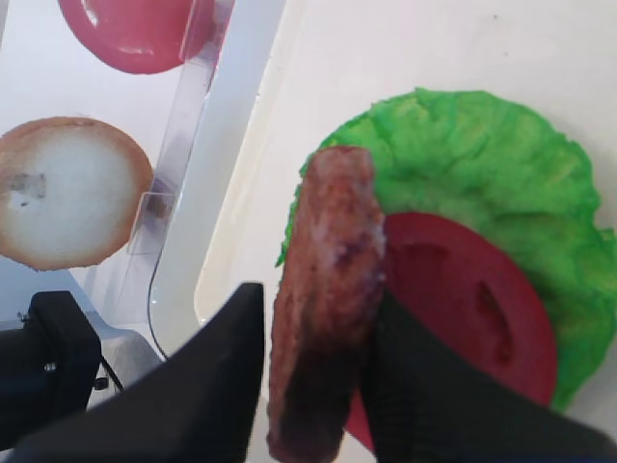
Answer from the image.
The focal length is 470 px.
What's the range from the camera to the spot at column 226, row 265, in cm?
26.6 cm
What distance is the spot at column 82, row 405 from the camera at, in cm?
40.5 cm
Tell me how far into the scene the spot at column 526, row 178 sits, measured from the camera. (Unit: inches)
5.4 in
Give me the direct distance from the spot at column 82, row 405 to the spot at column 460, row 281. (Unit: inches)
15.1 in
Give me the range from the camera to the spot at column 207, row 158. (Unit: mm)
255 mm
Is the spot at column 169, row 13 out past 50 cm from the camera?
No
